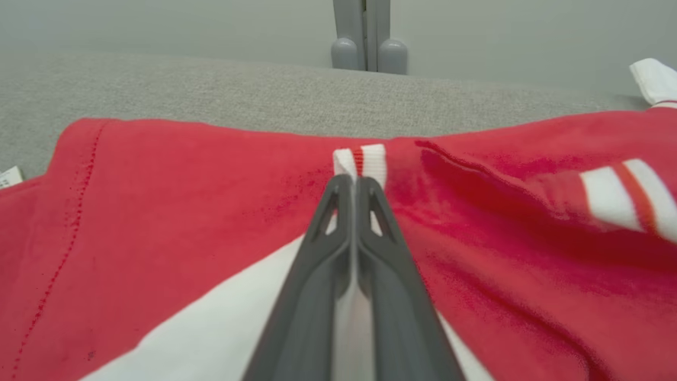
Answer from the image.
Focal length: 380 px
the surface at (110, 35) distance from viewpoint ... 60 centimetres
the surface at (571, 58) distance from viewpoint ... 45 centimetres
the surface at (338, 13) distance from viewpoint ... 49 centimetres
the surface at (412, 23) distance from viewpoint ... 47 centimetres
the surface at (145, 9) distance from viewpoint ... 55 centimetres
